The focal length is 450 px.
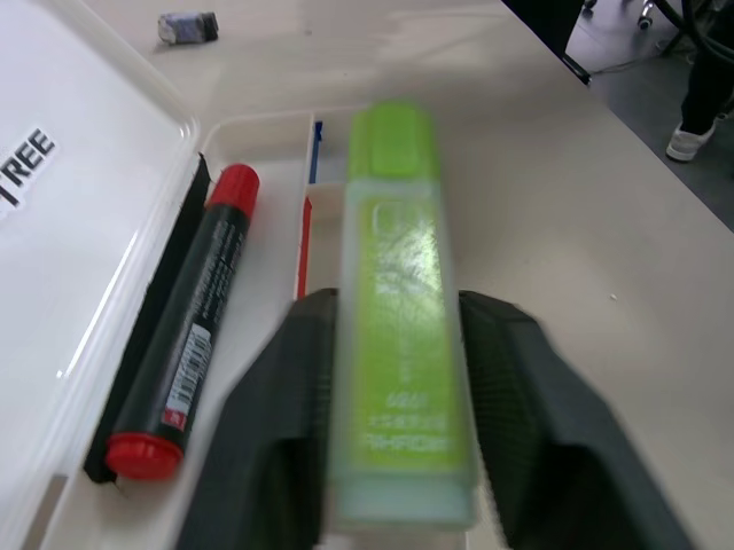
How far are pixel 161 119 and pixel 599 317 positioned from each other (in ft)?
0.605

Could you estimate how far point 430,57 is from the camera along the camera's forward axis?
286 millimetres

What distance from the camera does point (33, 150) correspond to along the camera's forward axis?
0.128m

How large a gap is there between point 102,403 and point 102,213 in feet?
0.208

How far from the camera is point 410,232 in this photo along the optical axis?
9.7 cm

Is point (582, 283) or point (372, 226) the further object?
point (582, 283)

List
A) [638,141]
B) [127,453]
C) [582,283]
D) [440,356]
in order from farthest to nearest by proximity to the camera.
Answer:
[638,141], [582,283], [127,453], [440,356]

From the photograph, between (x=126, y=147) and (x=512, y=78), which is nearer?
(x=126, y=147)

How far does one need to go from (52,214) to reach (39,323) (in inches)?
1.31

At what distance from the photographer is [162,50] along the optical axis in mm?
320

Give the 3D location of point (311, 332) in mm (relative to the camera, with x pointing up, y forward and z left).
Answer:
(-10, 80, 10)

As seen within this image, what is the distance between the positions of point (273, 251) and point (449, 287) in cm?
9.8

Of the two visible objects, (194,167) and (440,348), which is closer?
(440,348)

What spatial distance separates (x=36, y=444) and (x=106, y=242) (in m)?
0.062

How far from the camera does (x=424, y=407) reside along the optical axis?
74mm

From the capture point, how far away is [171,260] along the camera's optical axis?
149 mm

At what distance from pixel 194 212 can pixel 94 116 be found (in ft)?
0.150

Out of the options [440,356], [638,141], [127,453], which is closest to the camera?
[440,356]

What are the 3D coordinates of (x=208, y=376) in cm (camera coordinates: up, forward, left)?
(-3.1, 14.0, 4.9)

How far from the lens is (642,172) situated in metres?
0.195

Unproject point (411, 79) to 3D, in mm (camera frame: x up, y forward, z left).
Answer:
(117, 266, -27)

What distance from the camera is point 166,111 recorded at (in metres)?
0.194

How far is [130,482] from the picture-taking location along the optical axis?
0.384 ft
